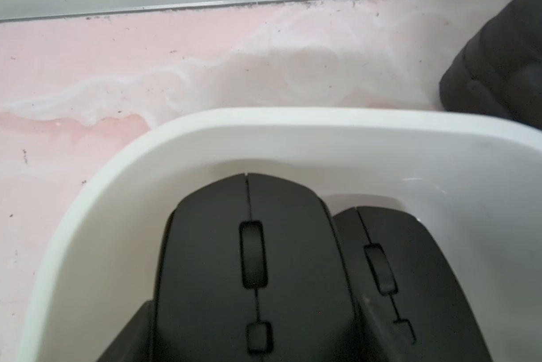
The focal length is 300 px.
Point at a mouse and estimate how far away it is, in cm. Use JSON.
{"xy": [257, 337], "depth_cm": 7.3}
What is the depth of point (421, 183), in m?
0.111
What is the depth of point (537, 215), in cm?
8.8
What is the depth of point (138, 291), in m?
0.115
